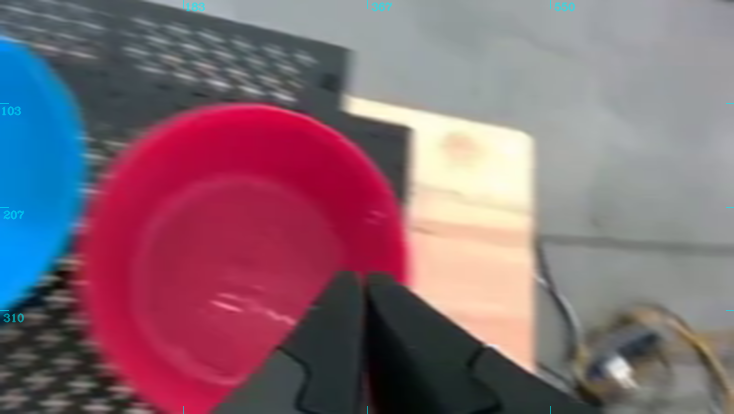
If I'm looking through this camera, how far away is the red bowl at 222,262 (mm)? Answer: 241 millimeters from the camera.
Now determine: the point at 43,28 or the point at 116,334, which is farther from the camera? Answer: The point at 43,28 is the farther one.
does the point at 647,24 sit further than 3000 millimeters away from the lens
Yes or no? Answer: no
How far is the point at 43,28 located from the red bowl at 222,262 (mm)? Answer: The distance is about 139 millimeters.
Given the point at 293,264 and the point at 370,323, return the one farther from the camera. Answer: The point at 293,264 is more distant.
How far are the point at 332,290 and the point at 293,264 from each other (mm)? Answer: Around 158 millimeters, point to point.
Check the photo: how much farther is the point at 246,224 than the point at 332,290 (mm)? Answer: Estimated 152 millimeters.
